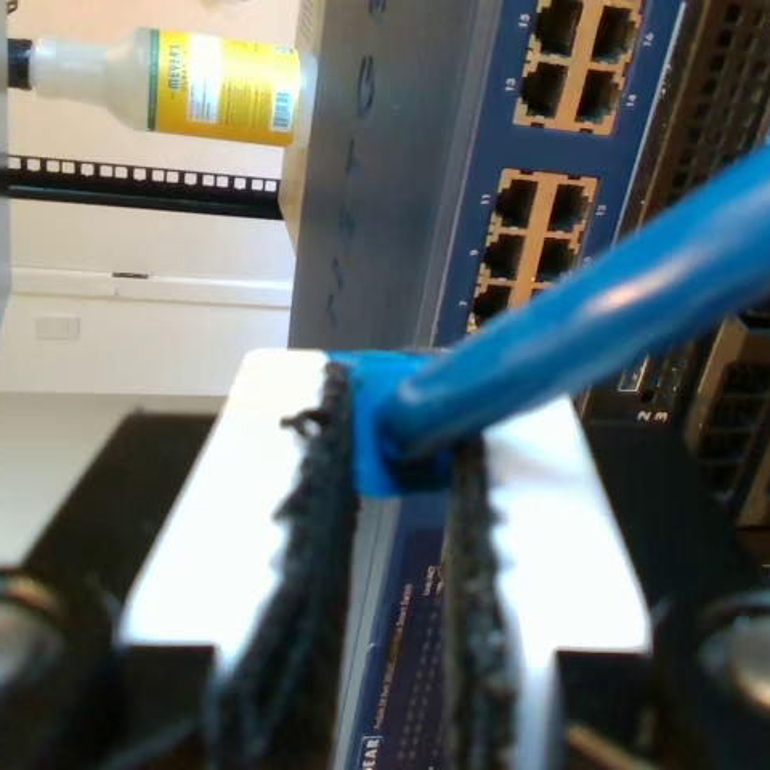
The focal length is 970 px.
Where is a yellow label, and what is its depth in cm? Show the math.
Pixel: (220, 89)
Endpoints: (150, 80), (297, 97)
Apparent size = √((297 − 150)² + (97 − 80)²) = 148 px
Real size ≈ 10.1 cm
Depth = focal length × real size / apparent size = 970 × 10.1 / 148 = 66.2 cm
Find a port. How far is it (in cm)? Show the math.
Pixel: (541, 84)
Endpoints: (535, 116), (548, 63)
Apparent size = √((548 − 535)² + (116 − 63)²) = 55 px
Real size ≈ 1.2 cm
Depth = focal length × real size / apparent size = 970 × 1.2 / 55 = 21.2 cm
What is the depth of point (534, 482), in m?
0.085
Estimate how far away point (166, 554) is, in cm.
7.4
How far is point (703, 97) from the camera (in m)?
0.236
